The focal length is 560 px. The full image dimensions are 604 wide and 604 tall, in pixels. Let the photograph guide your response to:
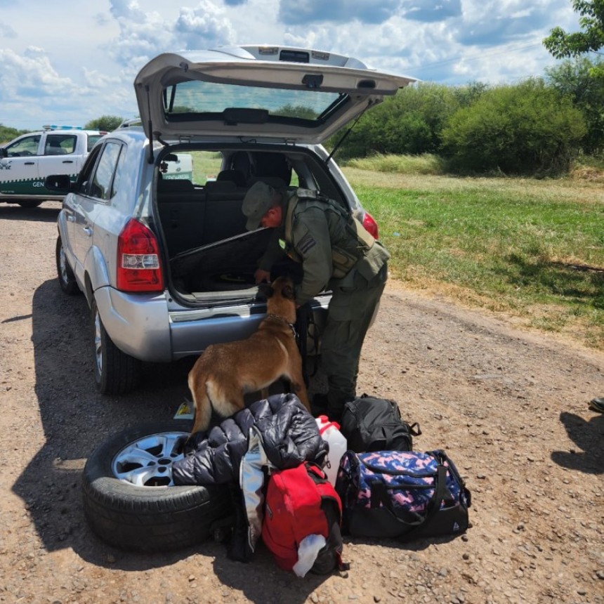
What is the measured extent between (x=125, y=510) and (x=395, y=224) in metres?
10.2

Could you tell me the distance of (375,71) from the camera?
3172 millimetres

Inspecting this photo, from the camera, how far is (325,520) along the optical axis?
7.63 ft

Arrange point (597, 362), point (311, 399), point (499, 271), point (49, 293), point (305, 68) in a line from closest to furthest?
point (305, 68) → point (311, 399) → point (597, 362) → point (49, 293) → point (499, 271)

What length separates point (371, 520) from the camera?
8.54 ft

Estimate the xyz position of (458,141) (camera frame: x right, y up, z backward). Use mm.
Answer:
(9358, 9568, -33562)

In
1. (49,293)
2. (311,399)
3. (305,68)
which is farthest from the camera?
(49,293)

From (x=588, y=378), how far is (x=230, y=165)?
11.2ft

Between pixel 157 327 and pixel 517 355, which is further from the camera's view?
pixel 517 355

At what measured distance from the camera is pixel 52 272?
734 cm

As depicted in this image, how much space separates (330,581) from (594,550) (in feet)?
4.11

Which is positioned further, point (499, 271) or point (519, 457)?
point (499, 271)

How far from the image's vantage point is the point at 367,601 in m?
2.26

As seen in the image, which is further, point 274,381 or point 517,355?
point 517,355

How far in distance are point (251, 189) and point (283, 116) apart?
0.85 meters

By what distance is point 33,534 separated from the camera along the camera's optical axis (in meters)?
2.61

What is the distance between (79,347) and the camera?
4848mm

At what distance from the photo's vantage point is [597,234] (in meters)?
10.6

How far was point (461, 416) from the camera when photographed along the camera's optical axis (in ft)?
12.6

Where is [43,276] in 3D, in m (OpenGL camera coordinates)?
(-3.28, 0.33, -7.15)

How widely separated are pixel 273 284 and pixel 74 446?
154 cm

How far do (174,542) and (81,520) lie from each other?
0.57m

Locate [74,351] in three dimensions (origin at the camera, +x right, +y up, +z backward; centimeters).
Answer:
(-192, -42, -477)
